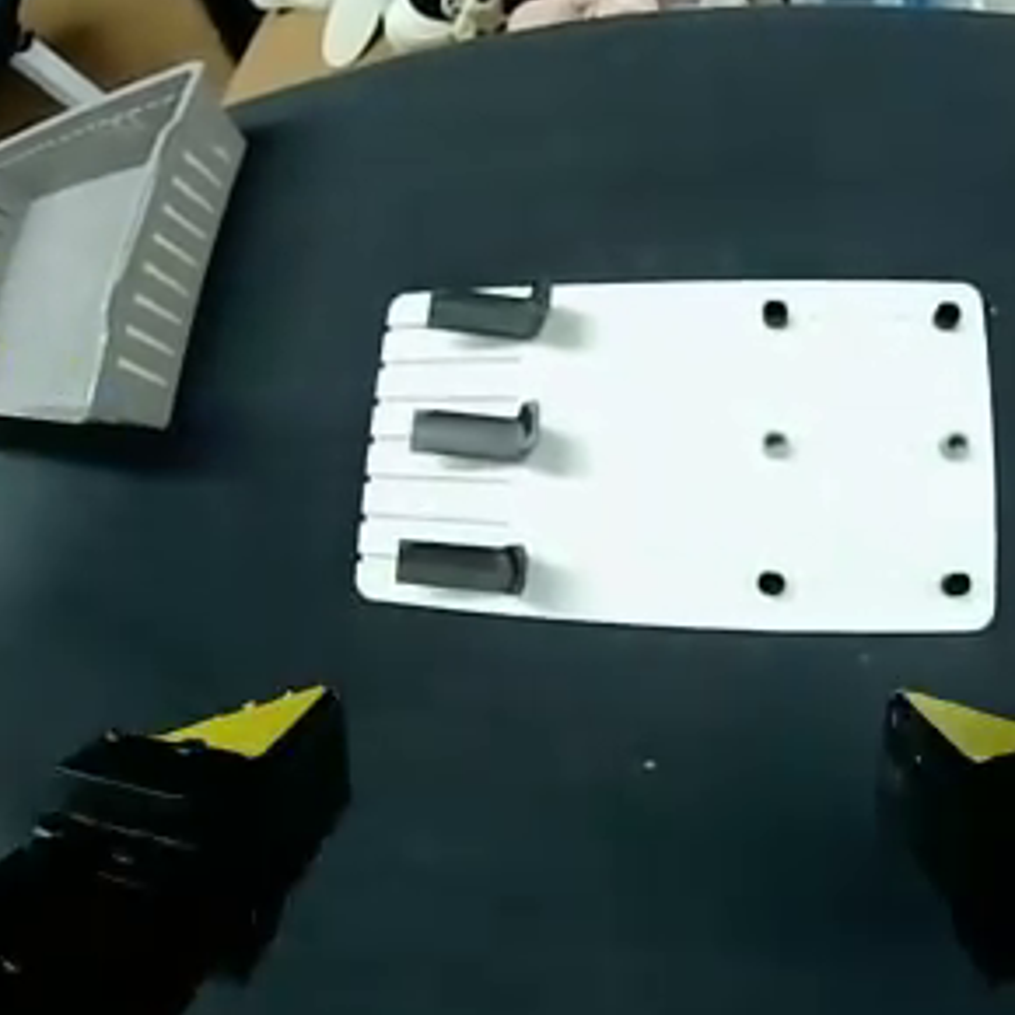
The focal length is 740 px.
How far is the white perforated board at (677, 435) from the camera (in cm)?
34.3
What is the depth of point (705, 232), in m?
0.36
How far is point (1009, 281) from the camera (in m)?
0.32
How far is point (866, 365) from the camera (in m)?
0.32
